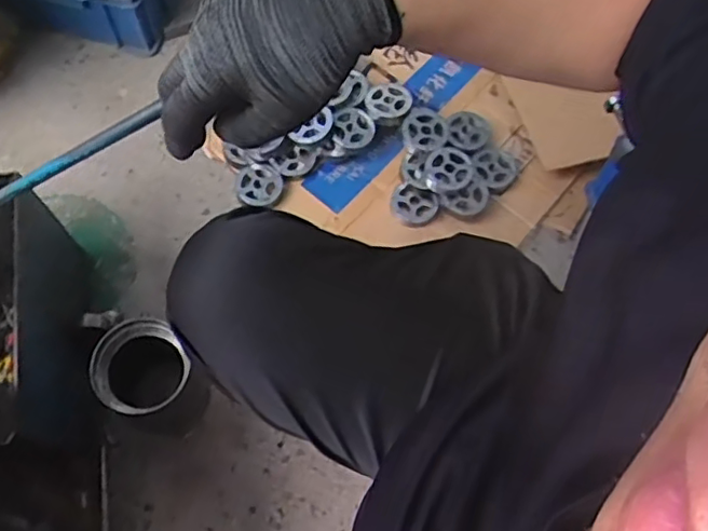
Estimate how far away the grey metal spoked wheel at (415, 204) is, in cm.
108.7
